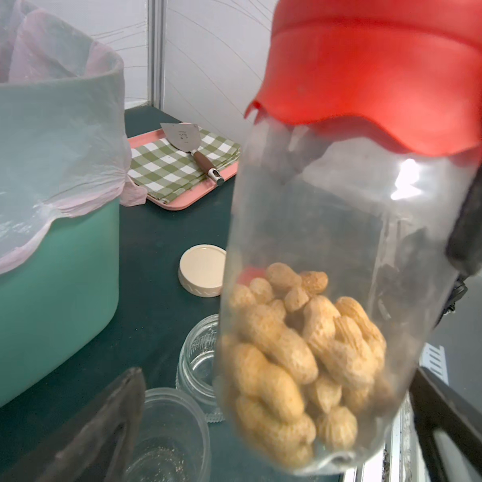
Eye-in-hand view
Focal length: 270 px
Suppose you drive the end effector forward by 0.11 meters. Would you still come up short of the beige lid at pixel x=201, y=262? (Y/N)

Y

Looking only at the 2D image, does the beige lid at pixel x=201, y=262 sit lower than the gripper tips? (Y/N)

N

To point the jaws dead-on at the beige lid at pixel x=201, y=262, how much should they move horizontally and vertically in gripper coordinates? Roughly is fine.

0.11 meters to the left, 0.12 meters down

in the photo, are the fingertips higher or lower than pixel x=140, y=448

higher

